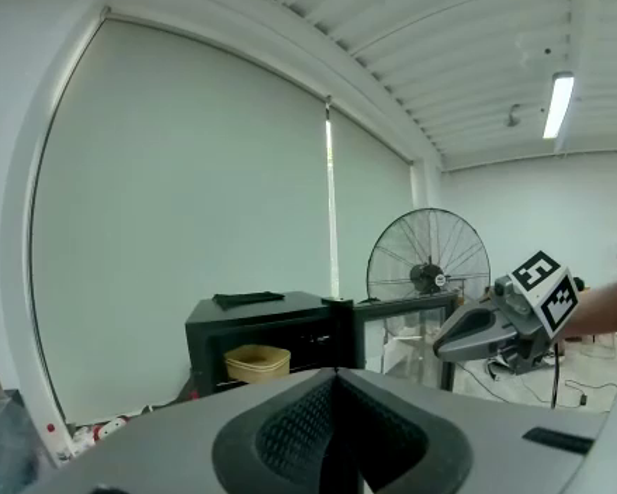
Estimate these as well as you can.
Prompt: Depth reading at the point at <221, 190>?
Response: About 121 centimetres.

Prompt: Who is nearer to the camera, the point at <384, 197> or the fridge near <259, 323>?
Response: The fridge near <259, 323> sits closer.

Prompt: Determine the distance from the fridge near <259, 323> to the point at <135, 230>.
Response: I'd say 88 centimetres.

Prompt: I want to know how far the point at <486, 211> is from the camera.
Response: The point at <486, 211> sits about 316 centimetres away.

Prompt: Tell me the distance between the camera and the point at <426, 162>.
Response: Somewhere near 323 centimetres.

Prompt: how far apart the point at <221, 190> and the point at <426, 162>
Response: Straight line: 343 centimetres.

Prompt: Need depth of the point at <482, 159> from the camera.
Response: Somewhere near 310 centimetres.

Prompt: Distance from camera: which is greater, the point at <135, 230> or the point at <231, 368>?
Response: The point at <135, 230>.

